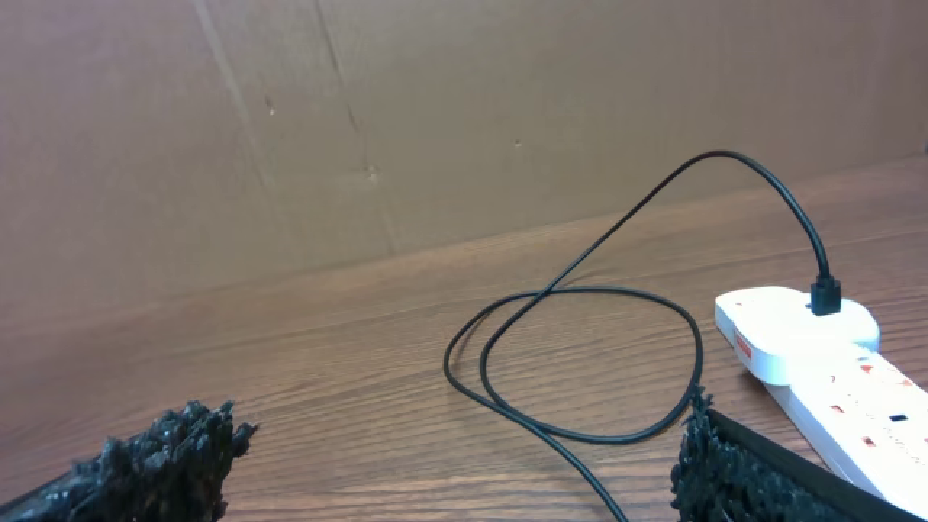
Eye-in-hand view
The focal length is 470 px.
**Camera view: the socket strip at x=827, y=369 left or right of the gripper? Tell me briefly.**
Right!

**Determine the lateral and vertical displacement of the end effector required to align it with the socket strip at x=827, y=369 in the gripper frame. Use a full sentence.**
It's 21.4 centimetres right and 10.0 centimetres down in the gripper's frame.

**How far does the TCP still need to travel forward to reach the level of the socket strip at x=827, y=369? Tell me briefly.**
About 15.1 centimetres.

